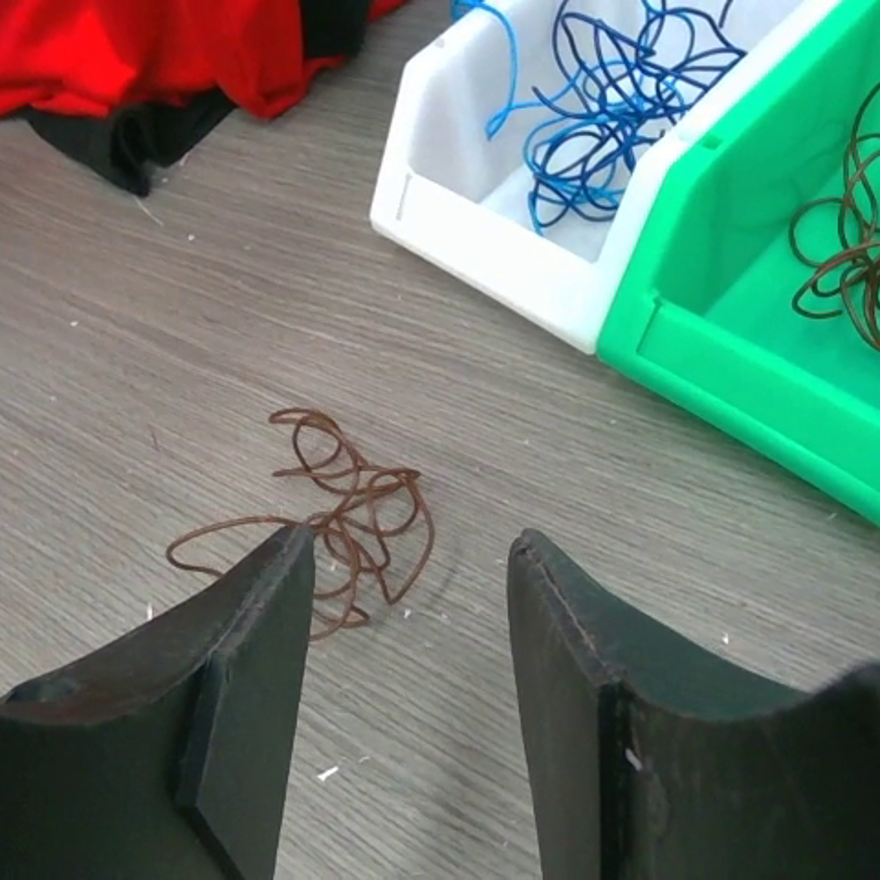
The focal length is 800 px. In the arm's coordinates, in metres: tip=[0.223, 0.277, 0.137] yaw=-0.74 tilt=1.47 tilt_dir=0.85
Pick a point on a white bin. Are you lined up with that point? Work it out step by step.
White bin: at (444, 160)
Spot straight below the gripper: (506, 721)
Offset right in the picture ≈ -0.004 m
Offset up in the picture ≈ 0.222 m
Picture right, in the arm's axes = (cos(yaw), sin(yaw)) = (cos(-0.74), sin(-0.74)) = (0.738, -0.674)
Picture up, in the arm's axes = (-sin(yaw), cos(yaw)) = (0.674, 0.738)
Move = offset right · picture right + offset up · picture up = -0.004 · (0.738, -0.674) + 0.222 · (0.674, 0.738) = (0.147, 0.167) m
New position = tip + move = (0.223, 0.277) + (0.147, 0.167) = (0.370, 0.444) m
Length of the move = √(0.147² + 0.167²) = 0.222 m
Lined up (within 0.02 m)? 0.222 ≥ 0.02, so no
